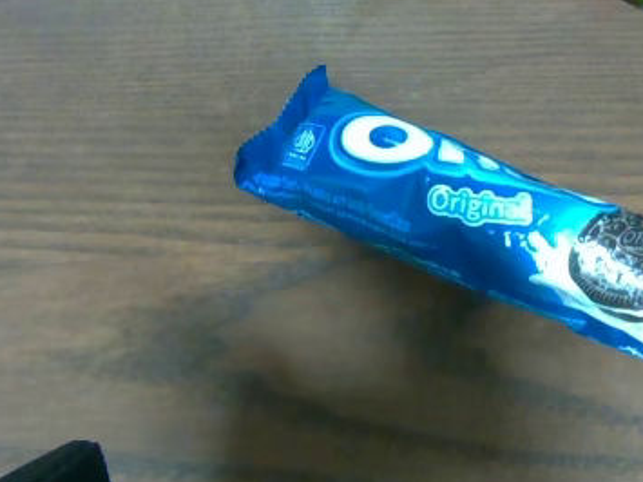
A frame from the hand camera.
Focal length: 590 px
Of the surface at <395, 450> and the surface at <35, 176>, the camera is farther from the surface at <35, 176>.
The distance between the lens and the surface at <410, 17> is 260 millimetres.
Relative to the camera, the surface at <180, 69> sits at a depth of 259 millimetres.
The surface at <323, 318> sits 208 millimetres from the camera.
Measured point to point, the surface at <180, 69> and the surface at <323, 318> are 127 millimetres apart.
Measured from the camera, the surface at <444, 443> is 186 millimetres away.
